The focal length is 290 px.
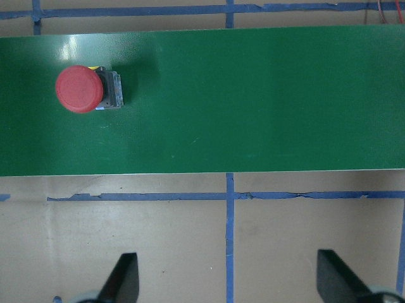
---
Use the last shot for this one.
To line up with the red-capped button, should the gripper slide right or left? left
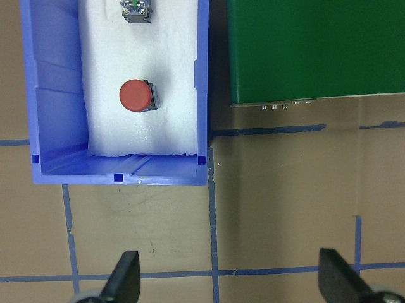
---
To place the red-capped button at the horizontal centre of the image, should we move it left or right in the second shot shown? right
